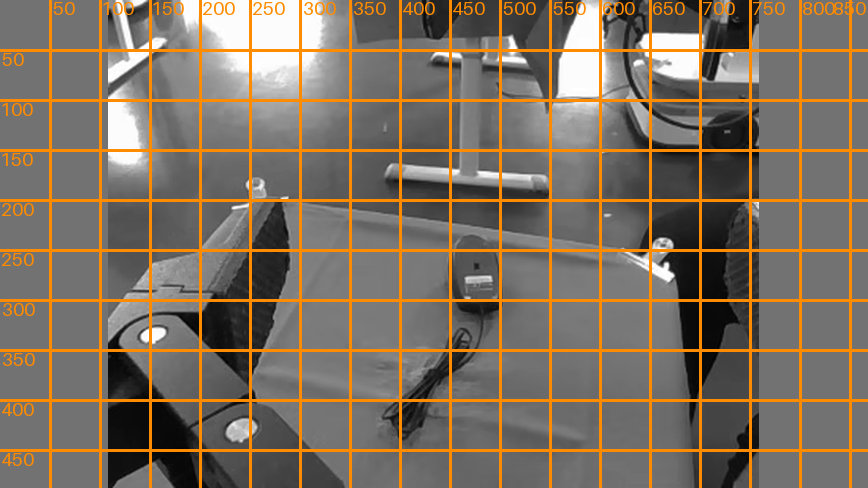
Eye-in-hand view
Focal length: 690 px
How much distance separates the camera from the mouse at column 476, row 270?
33.4 inches
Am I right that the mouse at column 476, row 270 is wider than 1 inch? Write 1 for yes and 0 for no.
1
